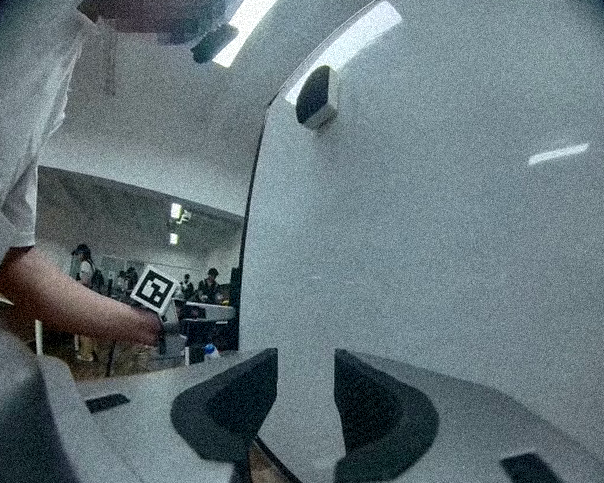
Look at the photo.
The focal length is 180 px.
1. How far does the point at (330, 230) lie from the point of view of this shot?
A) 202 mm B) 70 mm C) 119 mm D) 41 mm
A
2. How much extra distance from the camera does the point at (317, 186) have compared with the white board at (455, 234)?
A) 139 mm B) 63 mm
A
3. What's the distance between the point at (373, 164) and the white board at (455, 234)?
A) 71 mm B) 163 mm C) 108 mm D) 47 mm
C
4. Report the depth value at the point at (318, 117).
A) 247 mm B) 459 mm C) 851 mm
A
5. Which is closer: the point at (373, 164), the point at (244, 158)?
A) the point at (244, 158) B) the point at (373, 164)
B
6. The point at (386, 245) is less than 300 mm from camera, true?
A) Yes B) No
A
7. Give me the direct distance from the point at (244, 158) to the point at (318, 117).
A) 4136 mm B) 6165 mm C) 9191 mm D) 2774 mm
D
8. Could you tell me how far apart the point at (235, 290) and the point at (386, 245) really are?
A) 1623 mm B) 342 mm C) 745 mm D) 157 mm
B
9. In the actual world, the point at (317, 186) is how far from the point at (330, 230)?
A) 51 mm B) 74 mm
B
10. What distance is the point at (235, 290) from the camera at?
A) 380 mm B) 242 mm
A
